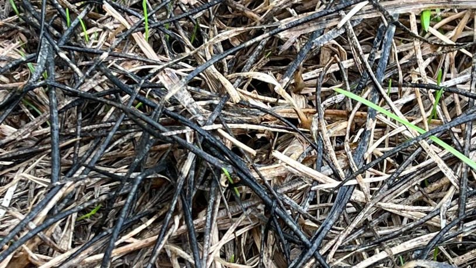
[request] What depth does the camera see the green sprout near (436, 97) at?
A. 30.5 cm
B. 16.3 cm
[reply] A
